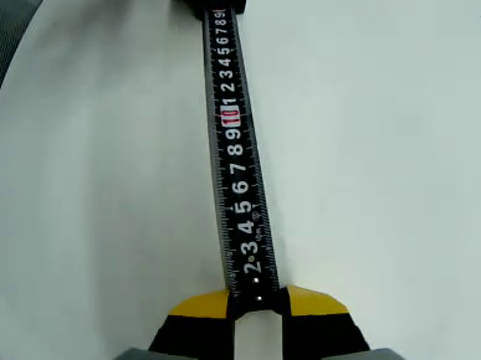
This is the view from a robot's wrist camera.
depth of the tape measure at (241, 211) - 11.8 centimeters.
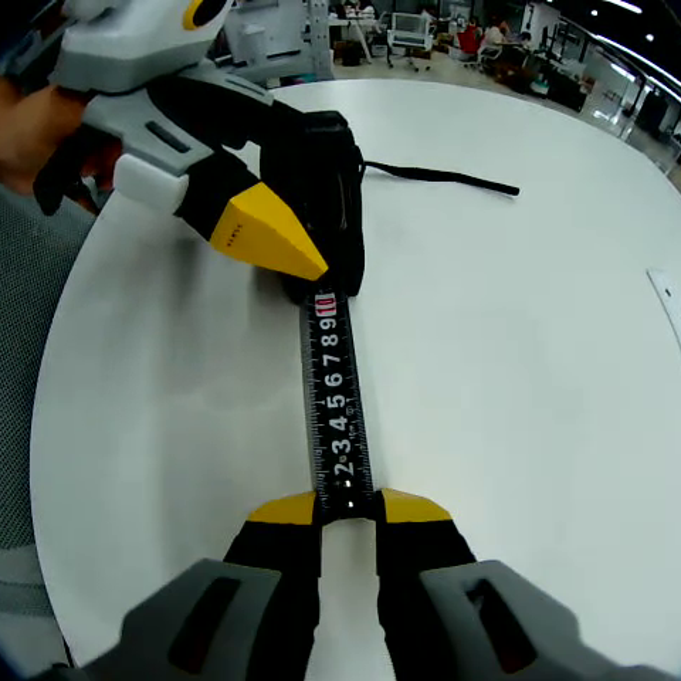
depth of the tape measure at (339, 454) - 11.7 centimeters.
